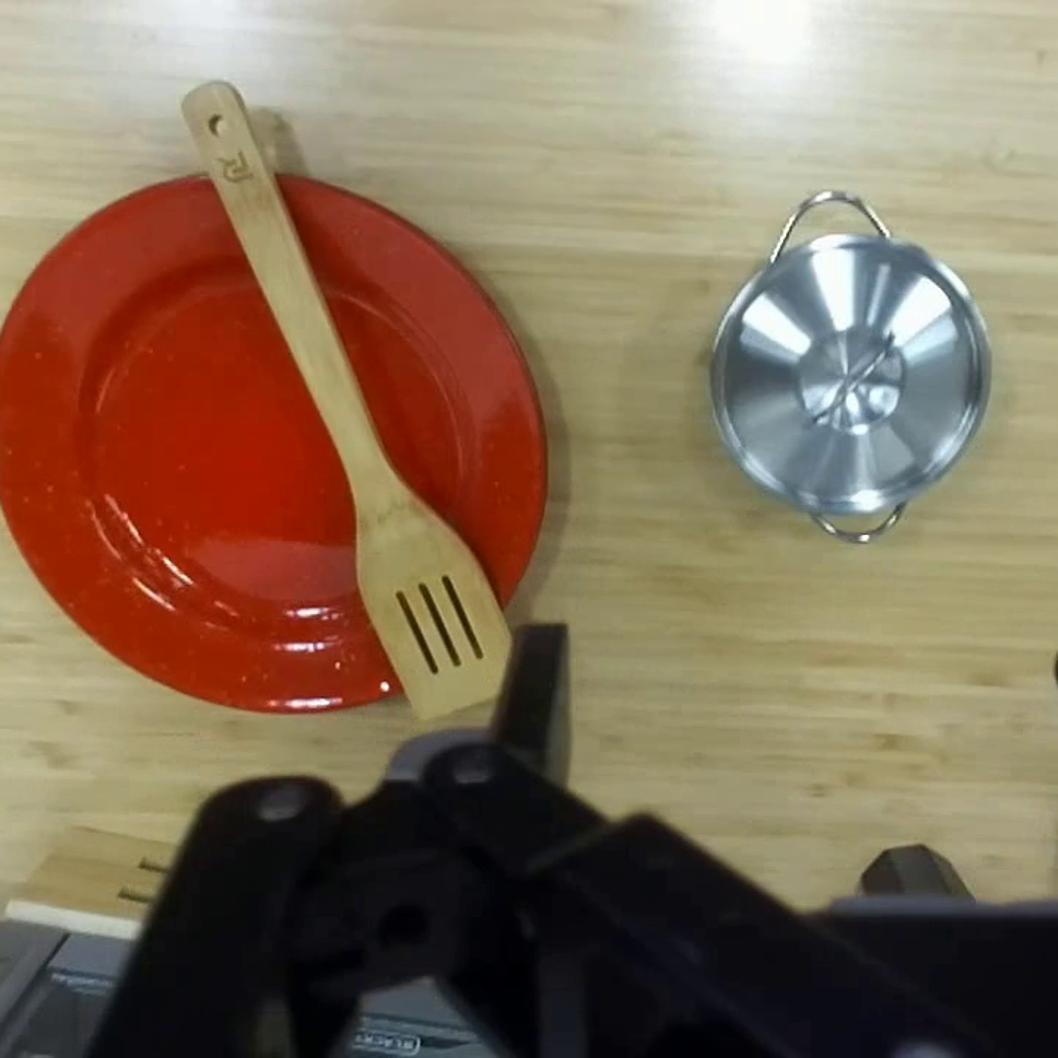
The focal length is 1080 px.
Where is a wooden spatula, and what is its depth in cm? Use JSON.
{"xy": [431, 604], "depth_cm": 52.0}
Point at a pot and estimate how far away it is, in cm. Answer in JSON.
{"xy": [850, 365], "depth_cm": 46.7}
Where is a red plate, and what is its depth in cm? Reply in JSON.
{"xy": [163, 460], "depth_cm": 52.1}
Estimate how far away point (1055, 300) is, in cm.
50.8
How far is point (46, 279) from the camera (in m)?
0.474
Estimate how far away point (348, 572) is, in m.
0.540
